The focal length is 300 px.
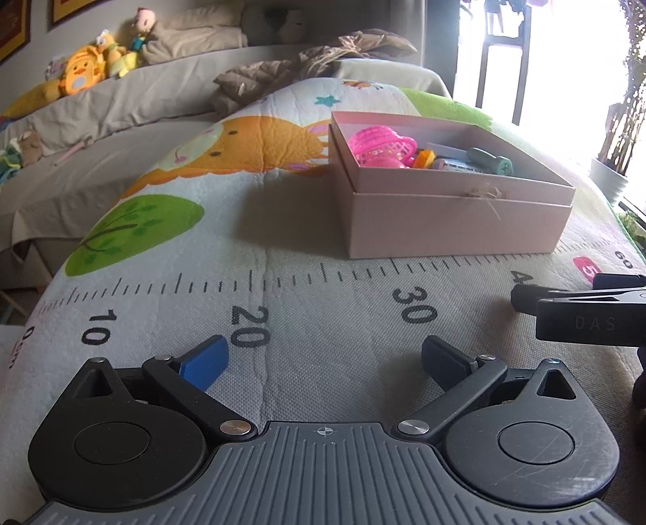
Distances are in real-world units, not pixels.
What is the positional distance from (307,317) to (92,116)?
1589mm

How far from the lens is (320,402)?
0.441 ft

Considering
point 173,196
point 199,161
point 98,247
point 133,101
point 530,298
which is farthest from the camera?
point 133,101

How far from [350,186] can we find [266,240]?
86 millimetres

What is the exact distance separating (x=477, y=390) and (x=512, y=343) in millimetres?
109

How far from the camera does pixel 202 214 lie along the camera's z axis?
26.1 cm

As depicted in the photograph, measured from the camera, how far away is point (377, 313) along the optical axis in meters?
0.178

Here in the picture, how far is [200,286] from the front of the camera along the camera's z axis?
0.625 feet

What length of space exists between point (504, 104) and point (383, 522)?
3.040 metres

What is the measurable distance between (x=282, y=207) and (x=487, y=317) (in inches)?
7.75

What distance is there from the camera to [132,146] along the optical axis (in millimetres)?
760

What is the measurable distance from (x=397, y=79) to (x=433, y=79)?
9.6cm

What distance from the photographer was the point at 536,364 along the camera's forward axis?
142 millimetres

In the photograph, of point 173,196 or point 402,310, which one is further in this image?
point 173,196

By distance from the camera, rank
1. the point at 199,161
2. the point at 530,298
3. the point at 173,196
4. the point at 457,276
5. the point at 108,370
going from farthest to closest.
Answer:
the point at 199,161, the point at 173,196, the point at 457,276, the point at 530,298, the point at 108,370

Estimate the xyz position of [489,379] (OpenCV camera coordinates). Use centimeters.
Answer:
(5.1, 3.5, 7.8)

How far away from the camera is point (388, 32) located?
2.572 ft

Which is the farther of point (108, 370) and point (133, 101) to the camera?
point (133, 101)

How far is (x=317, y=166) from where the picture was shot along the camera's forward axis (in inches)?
13.62

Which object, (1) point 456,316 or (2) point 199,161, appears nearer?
(1) point 456,316

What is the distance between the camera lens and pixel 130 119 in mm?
1069

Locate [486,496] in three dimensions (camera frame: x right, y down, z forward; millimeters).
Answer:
(29, 41, 36)

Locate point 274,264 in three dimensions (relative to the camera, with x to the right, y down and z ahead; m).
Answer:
(-0.034, -0.002, 0.212)
